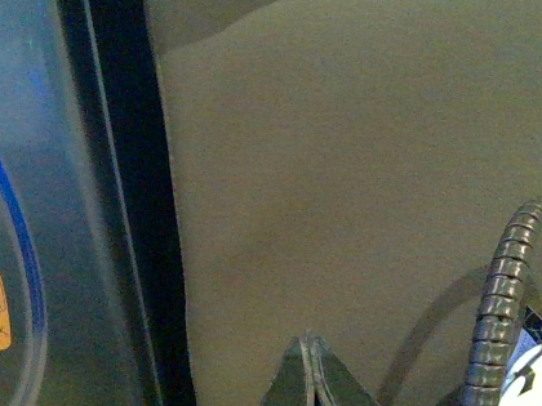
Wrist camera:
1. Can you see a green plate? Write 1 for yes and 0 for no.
0
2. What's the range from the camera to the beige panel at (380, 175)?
25.6 centimeters.
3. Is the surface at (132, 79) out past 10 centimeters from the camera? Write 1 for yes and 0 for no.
1
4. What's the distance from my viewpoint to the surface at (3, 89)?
22.3 centimeters.
